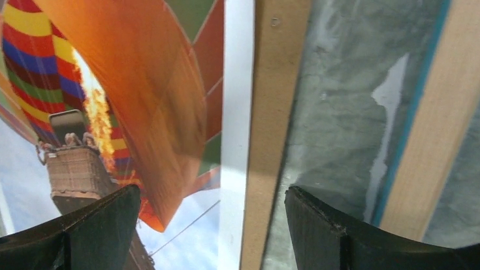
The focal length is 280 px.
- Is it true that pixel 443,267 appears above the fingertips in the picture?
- No.
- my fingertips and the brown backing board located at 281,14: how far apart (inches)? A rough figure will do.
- 4 inches away.
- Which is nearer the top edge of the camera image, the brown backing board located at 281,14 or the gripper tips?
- The brown backing board located at 281,14 is closer to the top edge than the gripper tips.
